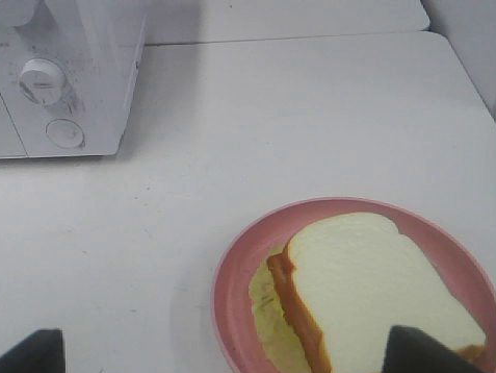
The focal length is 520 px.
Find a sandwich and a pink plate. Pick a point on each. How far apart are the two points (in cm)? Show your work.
Sandwich: pixel (351, 278), depth ≈ 37.5 cm
Pink plate: pixel (467, 281), depth ≈ 40.6 cm
Gap across the image ≈ 9.6 cm
Depth gap = 40.6 − 37.5 = 3.1 cm
Straight-line distance = √(gap across the image² + depth gap²) = √(9.6² + 3.1²) = 10.1 cm
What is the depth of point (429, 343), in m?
0.108
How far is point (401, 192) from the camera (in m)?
0.501
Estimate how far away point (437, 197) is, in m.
0.495
